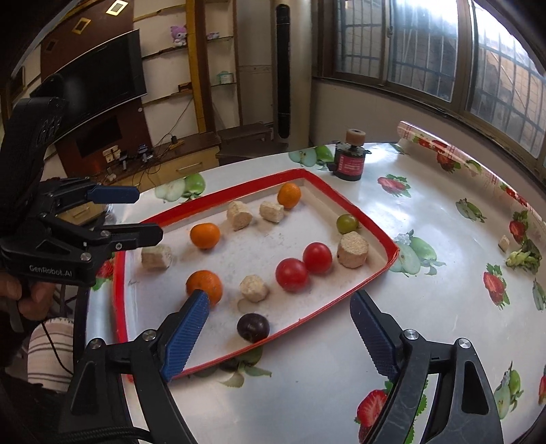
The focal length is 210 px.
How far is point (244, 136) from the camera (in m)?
1.37
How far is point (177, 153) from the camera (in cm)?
153.2
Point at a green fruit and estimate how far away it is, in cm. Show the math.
Pixel: (347, 223)
Edges: (336, 226), (358, 220)
Span in the image = sqrt((358 - 336)^2 + (226 - 220)^2) = 23 px
Real span: about 2.8 cm
Distance = focal length * real span / span in the image = 210 * 2.8 / 23 = 25.6 cm
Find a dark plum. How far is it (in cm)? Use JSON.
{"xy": [253, 327], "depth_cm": 15.9}
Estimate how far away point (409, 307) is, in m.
0.18
